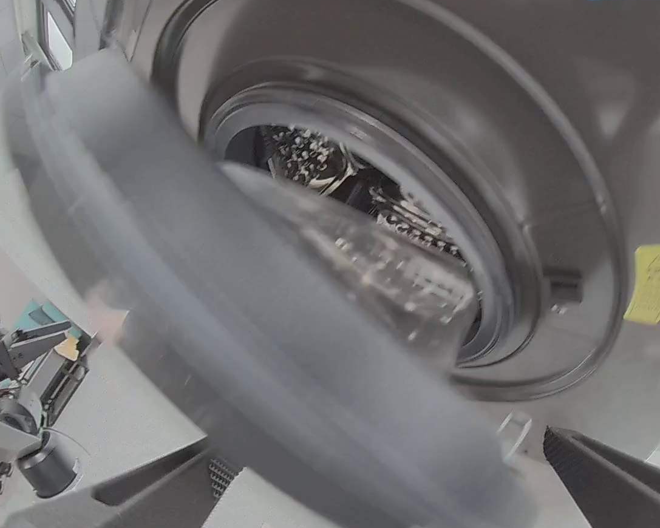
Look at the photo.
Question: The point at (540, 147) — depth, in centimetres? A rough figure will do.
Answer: 10 cm.

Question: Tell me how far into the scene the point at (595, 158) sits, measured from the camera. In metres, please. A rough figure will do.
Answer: 0.08 m.

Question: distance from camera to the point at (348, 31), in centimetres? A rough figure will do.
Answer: 11 cm.

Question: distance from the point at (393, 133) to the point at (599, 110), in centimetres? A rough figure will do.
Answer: 9 cm.

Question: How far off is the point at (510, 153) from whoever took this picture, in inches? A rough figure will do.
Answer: 4 in.

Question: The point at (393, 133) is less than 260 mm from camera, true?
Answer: Yes.

